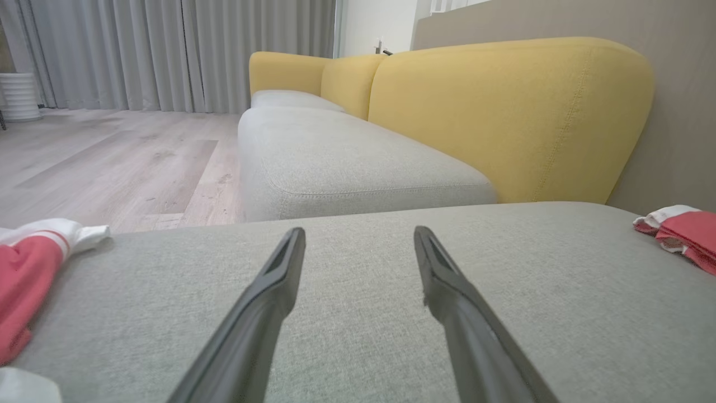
| more remote of the spot at pixel [127, 63] and the spot at pixel [629, 267] | The spot at pixel [127, 63]. |
| more remote of the spot at pixel [405, 87] and the spot at pixel [344, 192] | The spot at pixel [405, 87]. |
| more remote of the spot at pixel [272, 57] and the spot at pixel [137, 336] | The spot at pixel [272, 57]. |
| the spot at pixel [130, 333] depth | 14.9 cm. |
| the spot at pixel [344, 192] / the spot at pixel [130, 333] distance | 39.1 cm. |
| direct distance the spot at pixel [137, 336]–the spot at pixel [127, 63] | 370.4 cm. |
